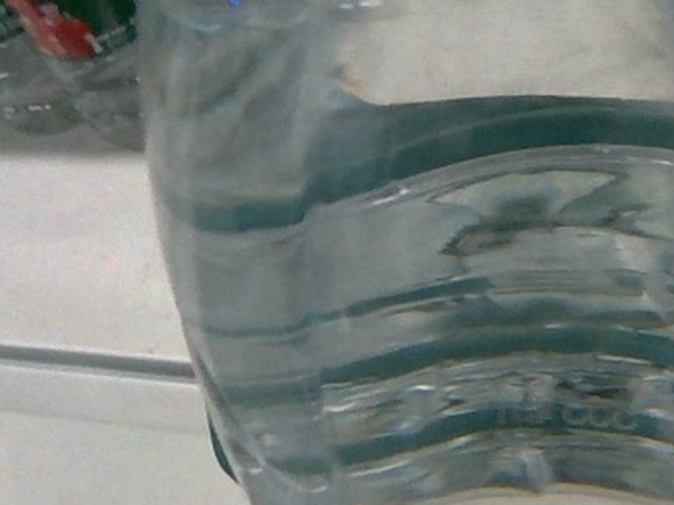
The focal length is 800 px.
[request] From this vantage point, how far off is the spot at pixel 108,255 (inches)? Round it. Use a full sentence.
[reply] The camera is separated from the spot at pixel 108,255 by 15 inches.
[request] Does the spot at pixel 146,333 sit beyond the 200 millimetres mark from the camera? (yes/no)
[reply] Yes
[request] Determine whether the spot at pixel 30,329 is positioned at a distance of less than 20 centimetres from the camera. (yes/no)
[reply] No
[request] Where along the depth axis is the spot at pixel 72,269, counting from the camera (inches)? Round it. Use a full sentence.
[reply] The camera sees the spot at pixel 72,269 at a depth of 15 inches.
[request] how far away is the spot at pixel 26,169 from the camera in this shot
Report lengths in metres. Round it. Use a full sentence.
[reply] The distance between the lens and the spot at pixel 26,169 is 0.43 metres.
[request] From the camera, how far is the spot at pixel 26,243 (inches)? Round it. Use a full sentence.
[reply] The spot at pixel 26,243 lies at roughly 16 inches from the camera.
